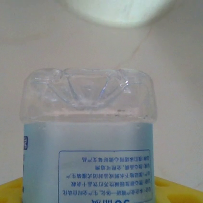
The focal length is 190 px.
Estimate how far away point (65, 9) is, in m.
0.27
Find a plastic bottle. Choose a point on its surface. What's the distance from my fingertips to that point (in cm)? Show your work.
Where the fingertips would meet: at (88, 185), depth ≈ 9.4 cm
Plastic bottle: at (87, 145), depth ≈ 6.2 cm
Ahead = object depth − fingertip depth = 6.2 − 9.4 = -3.2 cm
Right of the fingertips ≈ -0.1 cm
Down from the fingertips ≈ -2.5 cm
Straight-line distance = √(ahead² + right² + down²) = √((-3.2)² + (-0.1)² + (-2.5)²) = 4.1 cm
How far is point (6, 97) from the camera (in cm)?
21.3
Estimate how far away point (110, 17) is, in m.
0.25
